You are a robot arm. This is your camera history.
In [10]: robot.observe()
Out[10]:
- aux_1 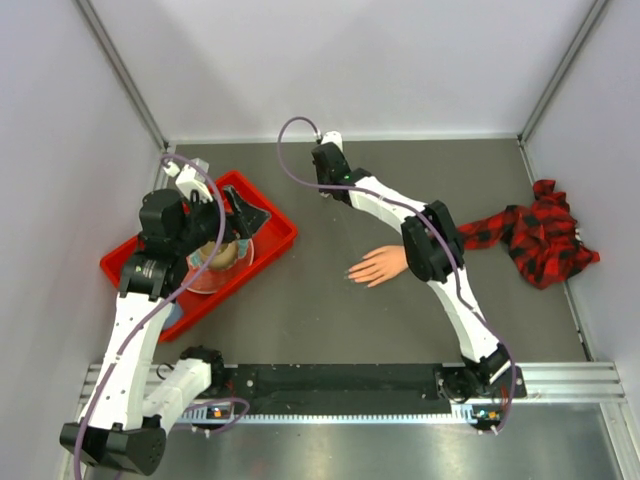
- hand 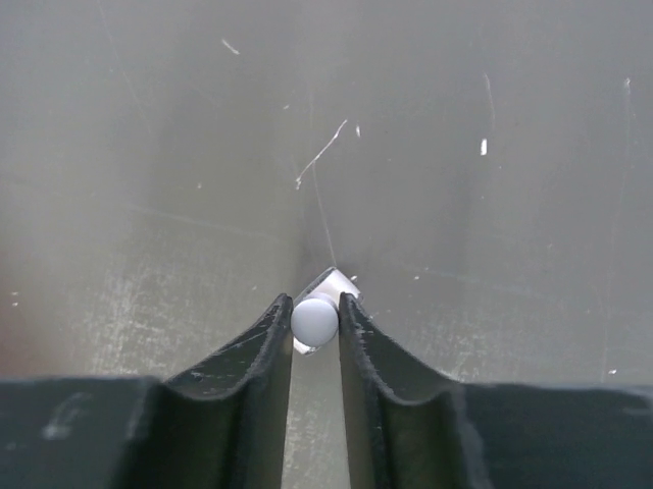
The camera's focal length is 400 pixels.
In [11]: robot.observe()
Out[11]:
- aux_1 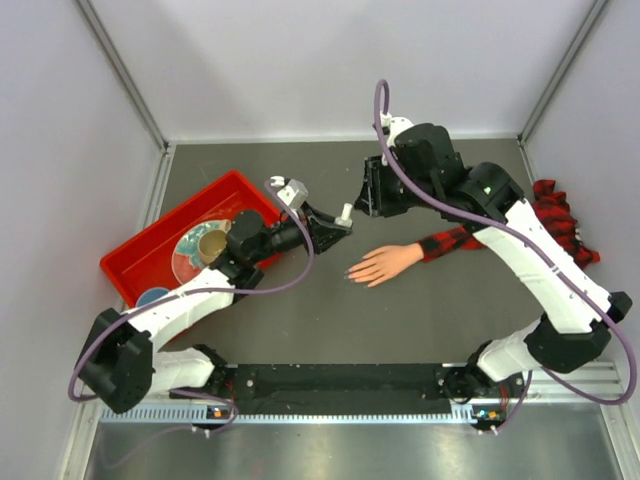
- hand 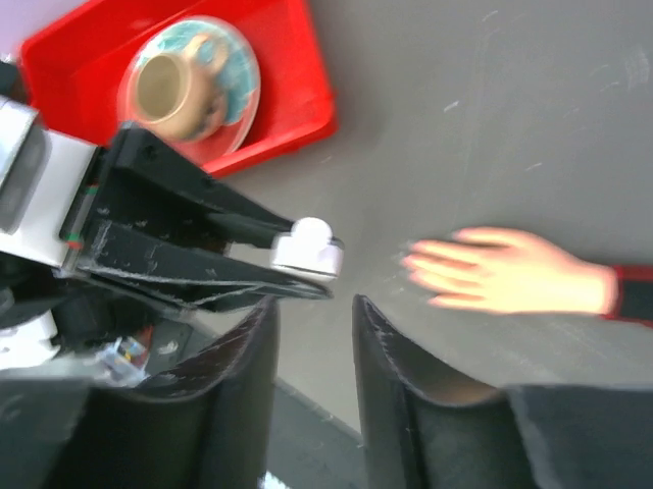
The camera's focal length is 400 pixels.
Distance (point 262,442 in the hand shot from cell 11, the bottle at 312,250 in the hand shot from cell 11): 0.11 m
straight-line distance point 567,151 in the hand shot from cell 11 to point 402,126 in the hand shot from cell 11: 0.18 m
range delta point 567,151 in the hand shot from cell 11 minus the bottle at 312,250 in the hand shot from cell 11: 0.21 m
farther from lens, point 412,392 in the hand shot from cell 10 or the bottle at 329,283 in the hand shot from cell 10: the bottle at 329,283 in the hand shot from cell 10
